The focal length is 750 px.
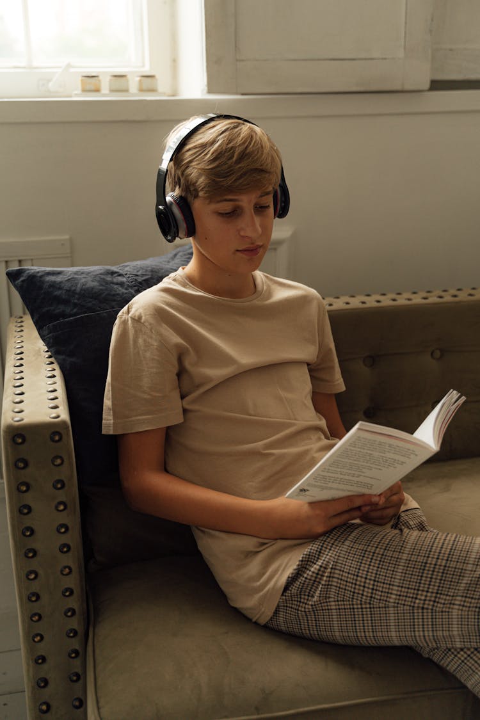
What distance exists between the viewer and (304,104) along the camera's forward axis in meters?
1.73

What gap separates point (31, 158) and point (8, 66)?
1.15 ft

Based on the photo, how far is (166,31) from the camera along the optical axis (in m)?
1.87

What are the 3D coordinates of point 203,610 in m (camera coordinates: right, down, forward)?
(-0.06, 0.38, 1.13)

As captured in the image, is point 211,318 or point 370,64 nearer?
point 211,318

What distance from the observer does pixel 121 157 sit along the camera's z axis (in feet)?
5.44

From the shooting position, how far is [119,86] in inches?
69.6

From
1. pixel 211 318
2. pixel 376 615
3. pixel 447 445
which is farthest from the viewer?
pixel 447 445

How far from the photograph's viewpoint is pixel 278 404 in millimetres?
1250

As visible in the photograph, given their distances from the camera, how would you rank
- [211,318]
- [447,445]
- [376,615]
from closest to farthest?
[376,615]
[211,318]
[447,445]

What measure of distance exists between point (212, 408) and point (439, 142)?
1049mm

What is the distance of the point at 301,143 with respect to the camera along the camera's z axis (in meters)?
1.76

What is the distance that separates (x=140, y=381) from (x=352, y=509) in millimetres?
375

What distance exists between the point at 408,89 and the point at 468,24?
268mm

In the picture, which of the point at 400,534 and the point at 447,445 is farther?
the point at 447,445

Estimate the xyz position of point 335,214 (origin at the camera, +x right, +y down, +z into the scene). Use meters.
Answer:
(0.23, -0.36, 1.84)

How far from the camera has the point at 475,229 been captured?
1944 mm

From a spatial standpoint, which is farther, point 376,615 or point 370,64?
point 370,64

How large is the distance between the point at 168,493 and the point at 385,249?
102cm

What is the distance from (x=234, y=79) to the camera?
5.50 ft

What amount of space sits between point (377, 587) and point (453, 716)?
21 centimetres

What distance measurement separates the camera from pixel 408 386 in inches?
63.6

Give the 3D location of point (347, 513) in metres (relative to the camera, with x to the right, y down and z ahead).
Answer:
(0.16, 0.23, 1.12)
